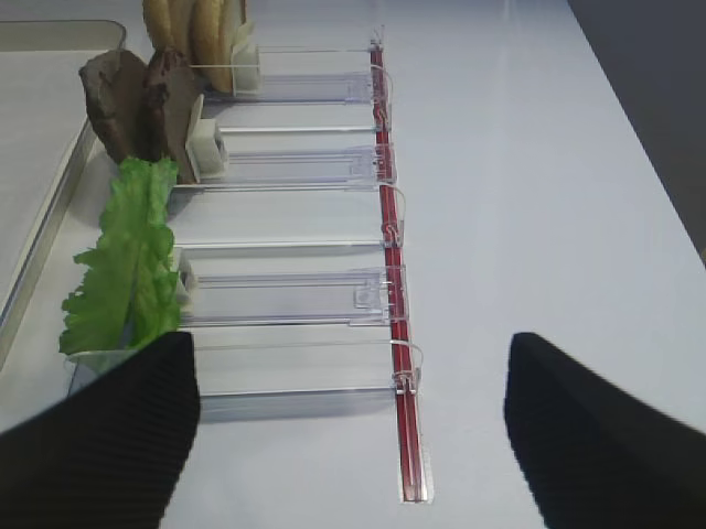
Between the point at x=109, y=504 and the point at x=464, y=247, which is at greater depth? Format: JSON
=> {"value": "point at x=464, y=247"}
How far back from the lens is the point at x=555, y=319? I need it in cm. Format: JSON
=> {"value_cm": 33.0}
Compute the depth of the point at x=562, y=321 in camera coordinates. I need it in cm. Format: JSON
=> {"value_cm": 32.9}
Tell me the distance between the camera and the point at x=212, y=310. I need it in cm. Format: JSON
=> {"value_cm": 33.3}
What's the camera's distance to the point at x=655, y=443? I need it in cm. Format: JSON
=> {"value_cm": 7.3}
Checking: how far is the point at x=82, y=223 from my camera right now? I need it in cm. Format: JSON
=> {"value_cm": 37.6}
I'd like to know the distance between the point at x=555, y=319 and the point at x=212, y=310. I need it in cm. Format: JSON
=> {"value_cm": 21.0}
